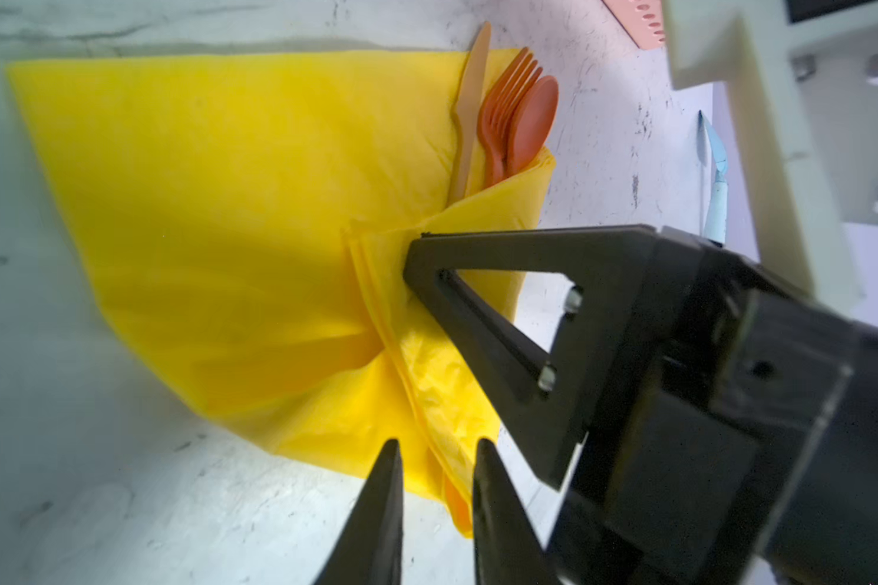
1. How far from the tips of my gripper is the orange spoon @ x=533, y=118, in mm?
154 millimeters
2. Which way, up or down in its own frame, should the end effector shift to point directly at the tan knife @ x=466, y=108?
up
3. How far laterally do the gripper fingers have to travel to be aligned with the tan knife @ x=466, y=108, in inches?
right 0.5 inches
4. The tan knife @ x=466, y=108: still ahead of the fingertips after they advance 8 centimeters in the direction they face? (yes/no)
yes
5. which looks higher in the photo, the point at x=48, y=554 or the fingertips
the fingertips
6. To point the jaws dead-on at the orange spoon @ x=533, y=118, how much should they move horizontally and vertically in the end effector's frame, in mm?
right 47 millimeters, then up 48 millimeters
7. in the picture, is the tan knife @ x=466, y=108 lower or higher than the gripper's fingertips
higher
